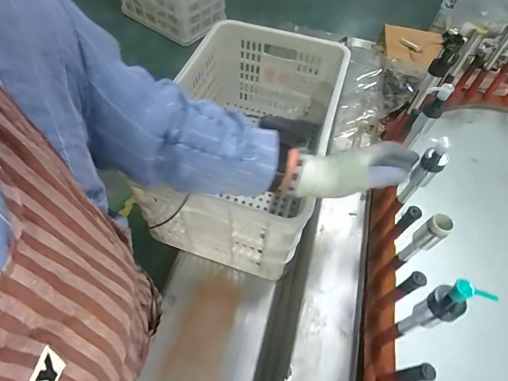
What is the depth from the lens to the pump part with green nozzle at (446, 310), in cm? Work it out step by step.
Edges: (399, 334), (490, 293)
True size across the view ≈ 11.3 cm
Apparent size = √((490 − 399)² + (334 − 293)²) = 100 px
Focal length ≈ 330 px
Depth = focal length × true size ÷ apparent size = 330 × 11.3 ÷ 100 = 37.3 cm
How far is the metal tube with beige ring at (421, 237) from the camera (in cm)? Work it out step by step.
Edges: (399, 259), (449, 217)
True size across the view ≈ 8.8 cm
Apparent size = √((449 − 399)² + (259 − 217)²) = 65 px
Depth = focal length × true size ÷ apparent size = 330 × 8.8 ÷ 65 = 44.7 cm
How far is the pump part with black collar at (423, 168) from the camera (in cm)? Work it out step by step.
Edges: (436, 138), (403, 204)
True size across the view ≈ 11.0 cm
Apparent size = √((436 − 403)² + (204 − 138)²) = 74 px
Depth = focal length × true size ÷ apparent size = 330 × 11.0 ÷ 74 = 49.1 cm
